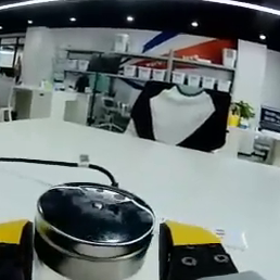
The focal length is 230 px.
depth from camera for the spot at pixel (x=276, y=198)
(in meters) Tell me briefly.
Estimated at 0.5 metres.
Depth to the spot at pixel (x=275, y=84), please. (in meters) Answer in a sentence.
I'd estimate 4.3 metres.
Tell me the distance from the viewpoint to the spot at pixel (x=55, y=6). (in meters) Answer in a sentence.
It's roughly 4.6 metres from the lens.
